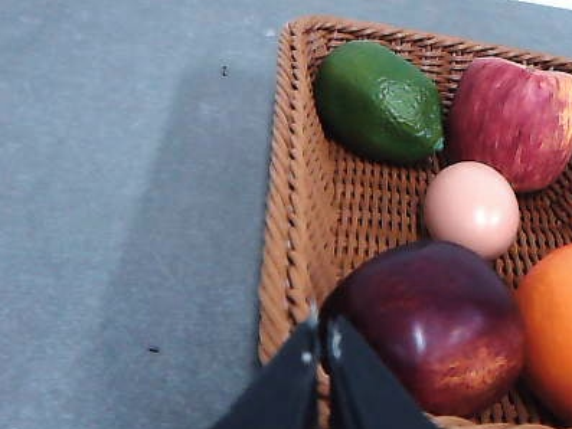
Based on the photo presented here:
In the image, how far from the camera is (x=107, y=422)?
9.27 inches

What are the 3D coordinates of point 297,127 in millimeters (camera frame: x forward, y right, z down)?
(284, 5, -38)

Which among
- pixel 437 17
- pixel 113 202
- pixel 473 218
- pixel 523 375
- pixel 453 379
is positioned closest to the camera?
pixel 453 379

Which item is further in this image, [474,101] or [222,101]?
[222,101]

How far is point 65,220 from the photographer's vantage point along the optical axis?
314mm

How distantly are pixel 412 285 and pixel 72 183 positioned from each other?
0.651ft

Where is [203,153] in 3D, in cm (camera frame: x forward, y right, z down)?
(37.4, -4.7, -3.5)

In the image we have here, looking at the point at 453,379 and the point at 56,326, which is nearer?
the point at 453,379

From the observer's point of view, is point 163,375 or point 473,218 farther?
point 473,218

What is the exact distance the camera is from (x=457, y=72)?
1.298 ft

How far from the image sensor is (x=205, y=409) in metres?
0.244

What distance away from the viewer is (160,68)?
0.448 meters

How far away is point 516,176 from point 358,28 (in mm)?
135

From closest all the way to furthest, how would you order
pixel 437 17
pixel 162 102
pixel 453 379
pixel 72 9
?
pixel 453 379 → pixel 162 102 → pixel 72 9 → pixel 437 17

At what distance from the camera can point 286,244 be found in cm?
22.5

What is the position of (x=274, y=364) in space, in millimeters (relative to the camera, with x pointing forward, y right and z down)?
(106, -2, 24)

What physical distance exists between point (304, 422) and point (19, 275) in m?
0.220

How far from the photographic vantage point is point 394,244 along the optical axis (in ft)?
1.046

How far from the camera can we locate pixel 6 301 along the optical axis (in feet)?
0.890

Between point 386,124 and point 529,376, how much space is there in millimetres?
157

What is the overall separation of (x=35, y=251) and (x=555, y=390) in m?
0.218

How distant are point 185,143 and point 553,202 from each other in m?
0.214

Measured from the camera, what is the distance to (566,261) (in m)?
0.237
